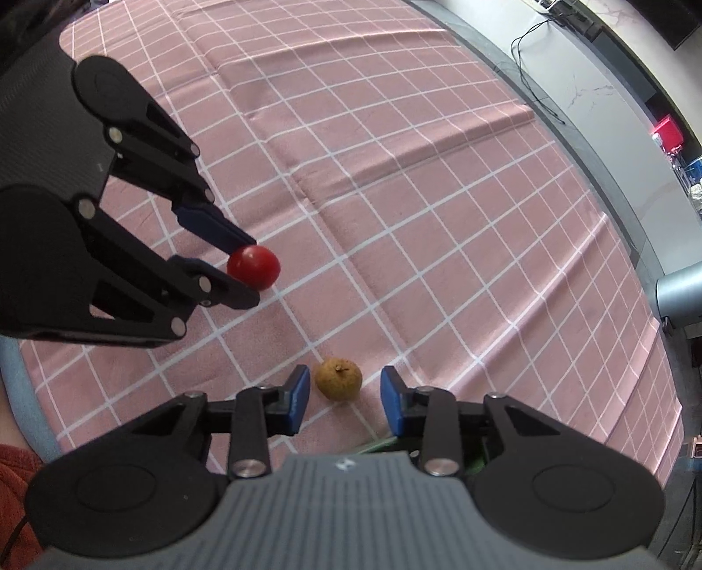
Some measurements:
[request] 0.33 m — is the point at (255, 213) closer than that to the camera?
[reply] Yes
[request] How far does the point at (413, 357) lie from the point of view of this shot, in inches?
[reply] 8.5 in.
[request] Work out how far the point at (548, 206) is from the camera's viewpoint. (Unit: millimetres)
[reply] About 289 mm.
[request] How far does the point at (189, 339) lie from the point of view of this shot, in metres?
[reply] 0.189 m from the camera.
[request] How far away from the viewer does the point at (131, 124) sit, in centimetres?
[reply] 10.5 cm.
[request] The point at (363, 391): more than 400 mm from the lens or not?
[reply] No
